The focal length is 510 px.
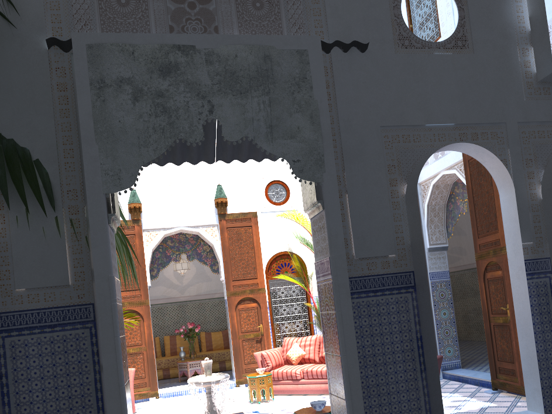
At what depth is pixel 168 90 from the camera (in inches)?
105

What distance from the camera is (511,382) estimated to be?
4529mm

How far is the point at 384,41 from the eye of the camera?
10.9ft

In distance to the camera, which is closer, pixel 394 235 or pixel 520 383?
pixel 394 235

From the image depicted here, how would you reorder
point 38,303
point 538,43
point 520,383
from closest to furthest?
point 38,303 < point 538,43 < point 520,383

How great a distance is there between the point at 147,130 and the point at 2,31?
98 cm

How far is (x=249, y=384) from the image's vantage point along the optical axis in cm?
575

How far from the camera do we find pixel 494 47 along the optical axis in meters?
3.47

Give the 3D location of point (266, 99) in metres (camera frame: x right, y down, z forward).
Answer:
(-0.05, -0.54, 2.75)

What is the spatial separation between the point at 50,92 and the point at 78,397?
1.59 meters

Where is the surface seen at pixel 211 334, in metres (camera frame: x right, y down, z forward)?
(-1.20, 2.33, 9.22)

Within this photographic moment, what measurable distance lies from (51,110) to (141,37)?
24.2 inches

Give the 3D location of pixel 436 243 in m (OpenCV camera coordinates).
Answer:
(1.96, 0.44, 6.22)

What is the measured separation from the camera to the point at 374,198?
3.08 metres

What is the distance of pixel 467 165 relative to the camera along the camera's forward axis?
206 inches

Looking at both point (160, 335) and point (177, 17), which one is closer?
point (177, 17)

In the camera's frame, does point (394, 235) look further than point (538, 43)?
No

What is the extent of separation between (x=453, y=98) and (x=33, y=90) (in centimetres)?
243

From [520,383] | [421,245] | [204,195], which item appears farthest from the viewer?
[204,195]

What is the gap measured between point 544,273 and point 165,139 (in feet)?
8.04

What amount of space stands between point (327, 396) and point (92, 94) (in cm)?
436

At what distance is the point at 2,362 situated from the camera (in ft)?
8.15

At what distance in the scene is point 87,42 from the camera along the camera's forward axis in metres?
2.63
